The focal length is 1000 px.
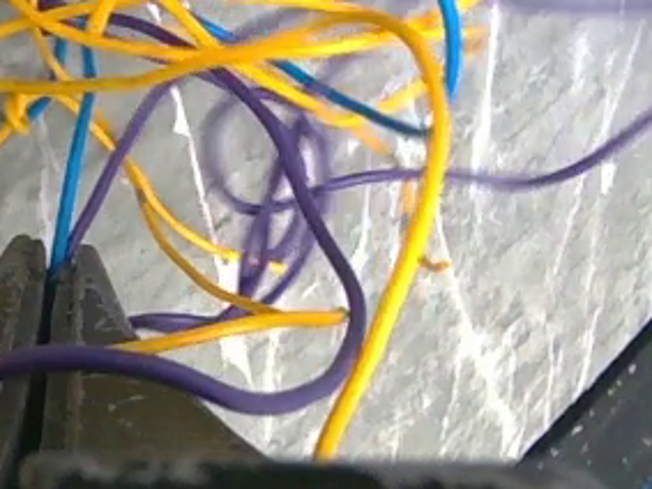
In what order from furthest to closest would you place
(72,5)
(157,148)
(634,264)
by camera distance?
(634,264) → (157,148) → (72,5)

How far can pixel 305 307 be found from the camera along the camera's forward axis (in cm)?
26.0

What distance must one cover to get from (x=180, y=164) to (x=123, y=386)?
13.2 cm

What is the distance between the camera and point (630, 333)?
408 mm

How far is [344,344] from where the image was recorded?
26.4cm

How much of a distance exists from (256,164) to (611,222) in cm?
18.4

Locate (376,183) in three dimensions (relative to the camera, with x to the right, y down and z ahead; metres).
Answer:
(0.012, -0.016, 0.272)

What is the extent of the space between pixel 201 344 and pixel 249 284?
18 millimetres

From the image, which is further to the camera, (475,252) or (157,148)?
(475,252)

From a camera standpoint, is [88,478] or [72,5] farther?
[72,5]

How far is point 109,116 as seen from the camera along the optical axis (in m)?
0.200

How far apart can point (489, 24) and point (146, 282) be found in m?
0.138

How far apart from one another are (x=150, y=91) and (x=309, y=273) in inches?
2.86

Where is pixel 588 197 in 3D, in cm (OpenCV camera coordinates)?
(8.6, -1.7, 36.3)

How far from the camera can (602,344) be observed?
0.392 m

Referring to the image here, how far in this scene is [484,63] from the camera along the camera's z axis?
0.299 meters

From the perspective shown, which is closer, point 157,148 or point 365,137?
point 157,148

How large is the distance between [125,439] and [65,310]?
36mm

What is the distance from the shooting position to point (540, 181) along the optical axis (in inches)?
13.25

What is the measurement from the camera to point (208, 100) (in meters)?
0.220

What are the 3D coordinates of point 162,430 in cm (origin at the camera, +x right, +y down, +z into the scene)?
(-1.3, 1.5, 8.1)

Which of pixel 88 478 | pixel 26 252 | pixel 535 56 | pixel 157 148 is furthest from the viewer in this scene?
pixel 535 56

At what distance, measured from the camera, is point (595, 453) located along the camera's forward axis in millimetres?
403
